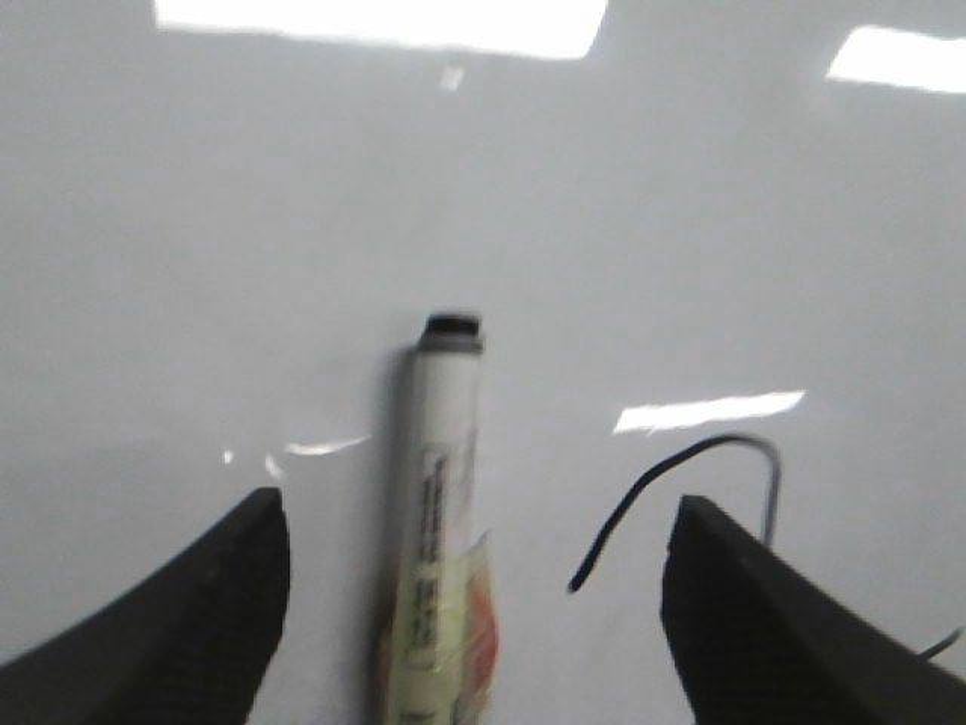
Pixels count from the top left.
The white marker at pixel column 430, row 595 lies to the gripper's left.
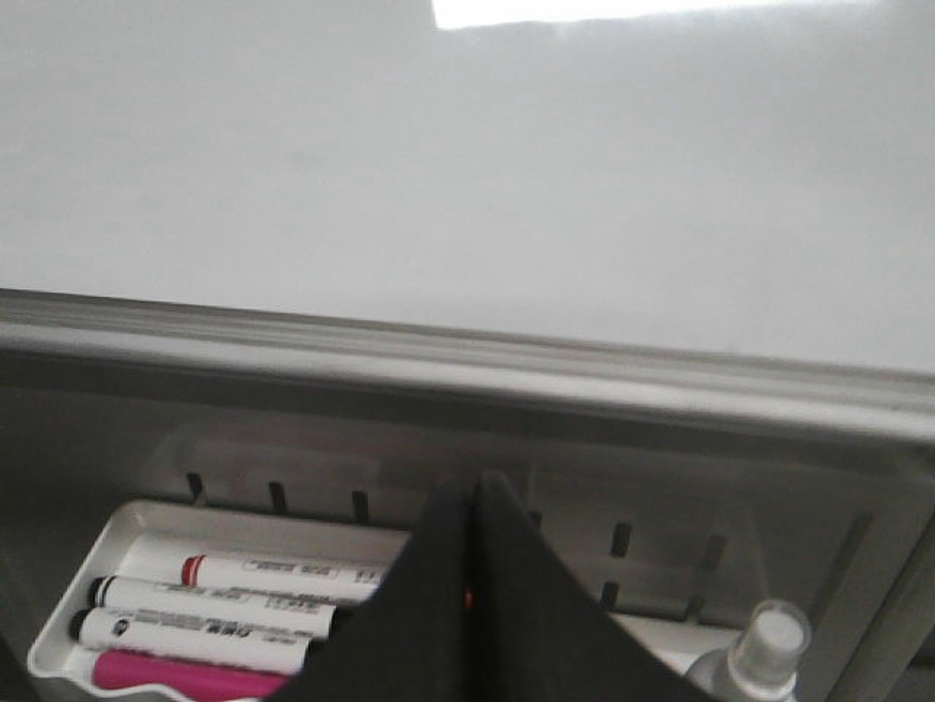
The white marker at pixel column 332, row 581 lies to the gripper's left.
